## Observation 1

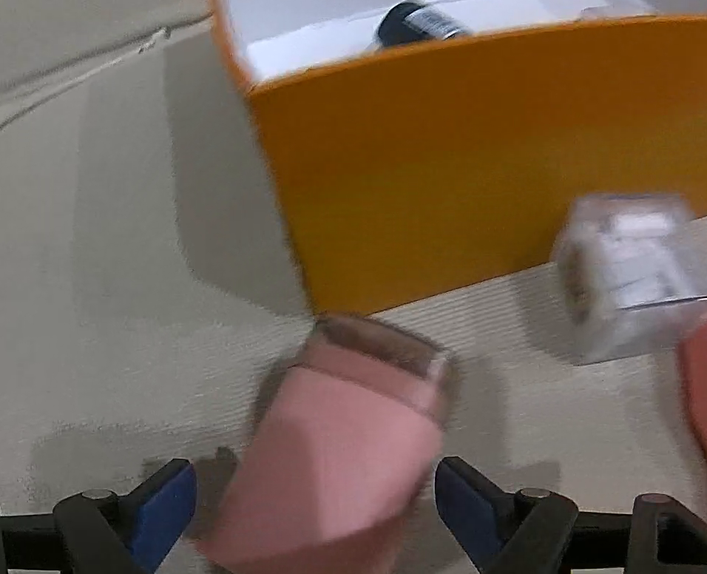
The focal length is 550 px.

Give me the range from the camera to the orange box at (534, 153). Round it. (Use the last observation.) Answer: About 16cm from the camera.
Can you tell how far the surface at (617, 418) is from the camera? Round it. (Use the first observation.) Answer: 19cm from the camera.
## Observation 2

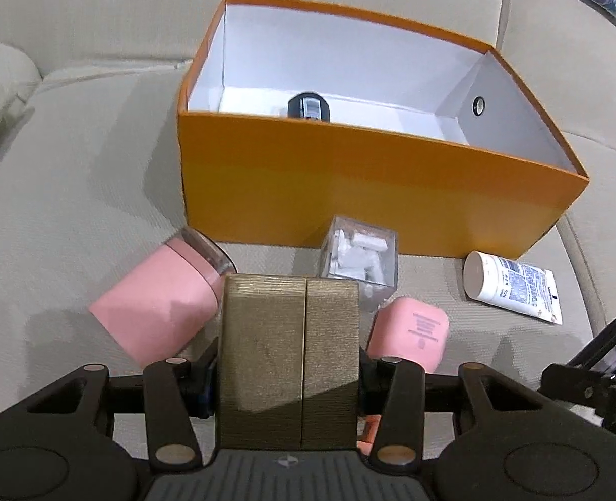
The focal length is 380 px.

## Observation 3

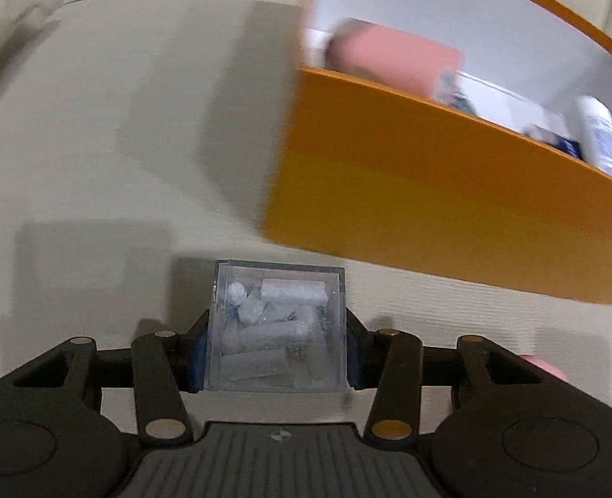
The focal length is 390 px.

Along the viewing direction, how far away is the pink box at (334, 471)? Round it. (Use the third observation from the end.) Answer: 13cm from the camera.
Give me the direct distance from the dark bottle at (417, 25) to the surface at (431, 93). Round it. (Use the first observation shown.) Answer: Around 15cm.
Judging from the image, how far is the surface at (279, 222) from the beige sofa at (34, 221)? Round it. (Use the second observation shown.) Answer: Straight line: 22cm.
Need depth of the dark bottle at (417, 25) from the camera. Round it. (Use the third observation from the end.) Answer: It's 26cm away.
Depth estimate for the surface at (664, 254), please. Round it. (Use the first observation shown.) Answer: Approximately 17cm.
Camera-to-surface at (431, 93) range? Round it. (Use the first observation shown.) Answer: It's 13cm away.
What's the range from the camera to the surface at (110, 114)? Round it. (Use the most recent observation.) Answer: Maybe 24cm.
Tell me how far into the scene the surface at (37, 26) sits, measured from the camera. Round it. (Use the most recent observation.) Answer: I'd say 27cm.
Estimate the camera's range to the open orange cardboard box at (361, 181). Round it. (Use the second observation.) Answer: The camera is 23cm from the open orange cardboard box at (361, 181).
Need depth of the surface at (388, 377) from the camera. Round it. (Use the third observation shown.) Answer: Maybe 8cm.
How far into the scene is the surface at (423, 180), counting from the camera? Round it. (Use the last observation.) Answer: That's 17cm.
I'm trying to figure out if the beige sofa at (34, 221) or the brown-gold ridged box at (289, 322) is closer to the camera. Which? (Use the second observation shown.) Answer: The brown-gold ridged box, I think.
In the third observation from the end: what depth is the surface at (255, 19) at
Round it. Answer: Somewhere near 30cm.
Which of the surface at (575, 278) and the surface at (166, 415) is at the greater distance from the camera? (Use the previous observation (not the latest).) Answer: Farther: the surface at (575, 278)
